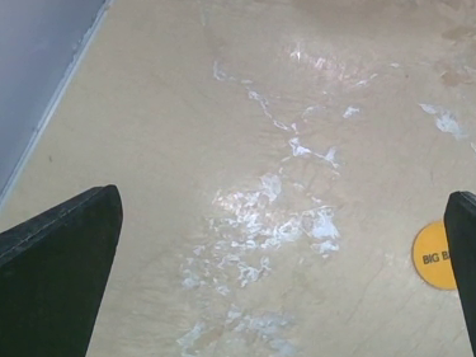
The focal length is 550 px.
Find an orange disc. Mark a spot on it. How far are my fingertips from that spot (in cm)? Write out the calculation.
Where the fingertips would meet: pixel (281, 200), depth: about 14.8 cm
Orange disc: pixel (433, 252), depth: about 39.3 cm
Ahead = object depth - fingertip depth = 39.3 - 14.8 = 24.5 cm
Right of the fingertips: about 9.7 cm
Down from the fingertips: about 7.8 cm
Distance = sqrt(ahead^2 + right^2 + down^2) = sqrt(24.5^2 + 9.7^2 + 7.8^2) = 27.5 cm
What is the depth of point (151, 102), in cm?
43.1
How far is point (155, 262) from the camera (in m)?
0.399
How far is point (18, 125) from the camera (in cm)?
42.8
